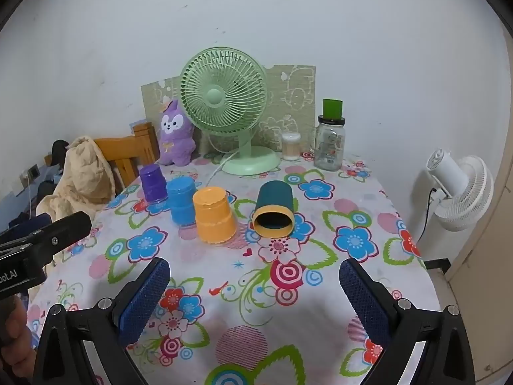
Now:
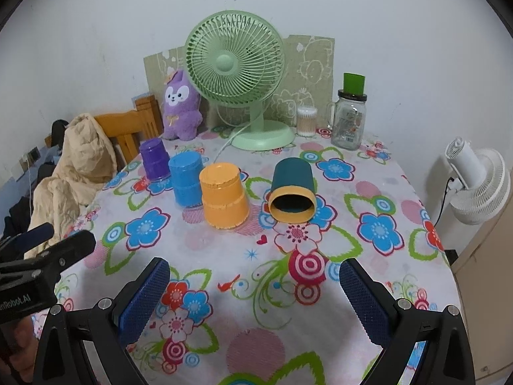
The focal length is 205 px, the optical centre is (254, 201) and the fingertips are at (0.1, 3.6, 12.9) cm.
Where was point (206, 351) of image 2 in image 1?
[199, 345]
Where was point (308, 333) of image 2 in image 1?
[287, 329]
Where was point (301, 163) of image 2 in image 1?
[282, 186]
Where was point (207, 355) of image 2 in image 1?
[199, 349]
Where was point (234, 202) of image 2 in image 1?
[222, 220]
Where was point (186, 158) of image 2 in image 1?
[181, 182]
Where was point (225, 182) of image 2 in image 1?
[214, 202]
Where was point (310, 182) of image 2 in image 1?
[290, 201]
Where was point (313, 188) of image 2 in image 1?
[292, 206]
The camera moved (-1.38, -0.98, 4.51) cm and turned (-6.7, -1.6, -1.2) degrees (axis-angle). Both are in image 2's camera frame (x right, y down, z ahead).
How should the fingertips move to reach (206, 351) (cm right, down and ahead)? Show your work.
Same point in image 1: (199, 345)
Lens distortion: significant, but it mostly cancels in the depth
Without the rotation = (199, 345) rotated by (6.7, 1.6, 1.2) degrees = (206, 310)
Parallax in y = 310 - 351 = -41 px
Pixels from centre = 310 - 201 = 109 px
Depth = (focal length * move down - pixels from centre * move ahead) / parallax = (205 * (-0.98) - 109 * 4.51) / (-41) = (-200.9 - 491.59) / (-41) = -692.49 / (-41) = 16.9 cm
Right of the camera: about -5.0 cm
Down from the camera: about 15.8 cm
Offset = (right, down, depth) - fingertips = (-5.0, 15.8, 16.9) - (0.1, 3.6, 12.9) = (-5.1, 12.2, 4.0) cm
Would the fingertips close on that exact spot? no
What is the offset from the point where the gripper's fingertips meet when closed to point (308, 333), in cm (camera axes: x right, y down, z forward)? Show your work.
Same point in image 1: (287, 329)
Lens distortion: too large to triangulate
Estimated depth: about 17.4 cm
Right of the camera: about 5.6 cm
Down from the camera: about 13.7 cm
Offset = (right, down, depth) - fingertips = (5.6, 13.7, 17.4) - (0.1, 3.6, 12.9) = (5.5, 10.1, 4.5) cm
Would the fingertips close on that exact spot? no
